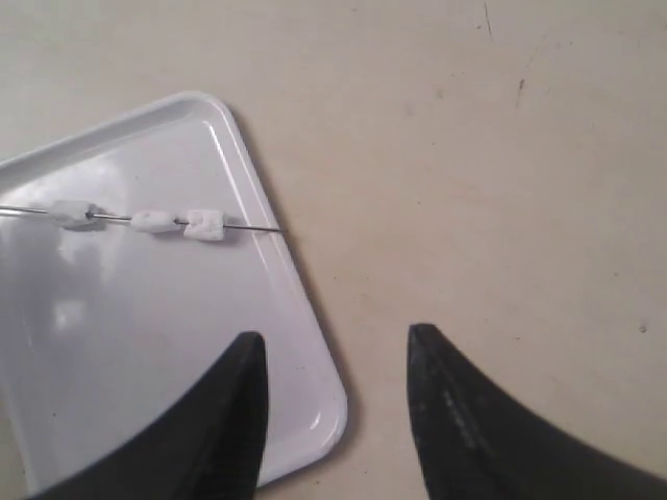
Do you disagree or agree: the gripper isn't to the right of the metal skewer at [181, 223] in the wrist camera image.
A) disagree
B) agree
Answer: A
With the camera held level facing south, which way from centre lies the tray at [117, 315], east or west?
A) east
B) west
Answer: A
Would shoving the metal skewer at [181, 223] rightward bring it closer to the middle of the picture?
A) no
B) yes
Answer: B
